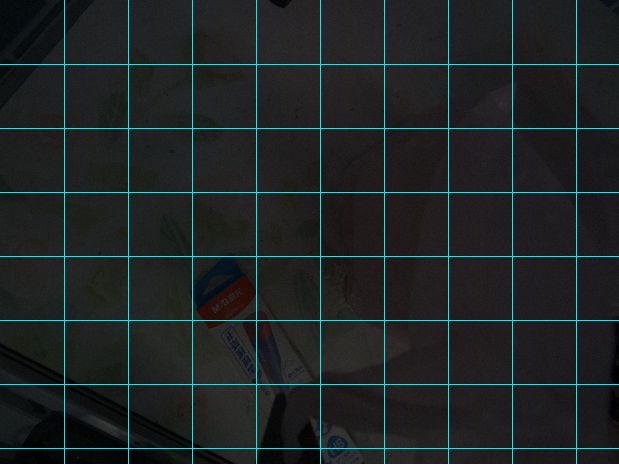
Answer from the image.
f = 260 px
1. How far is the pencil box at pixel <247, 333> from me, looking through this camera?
205 mm
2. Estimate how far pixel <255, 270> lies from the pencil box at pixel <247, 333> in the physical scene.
52 mm
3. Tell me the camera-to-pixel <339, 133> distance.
282 mm
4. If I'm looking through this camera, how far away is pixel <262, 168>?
251 mm
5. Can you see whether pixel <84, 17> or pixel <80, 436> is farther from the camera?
pixel <84, 17>
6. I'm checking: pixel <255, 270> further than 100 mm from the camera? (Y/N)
Y
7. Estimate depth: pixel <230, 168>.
242 mm
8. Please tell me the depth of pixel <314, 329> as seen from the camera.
237 mm
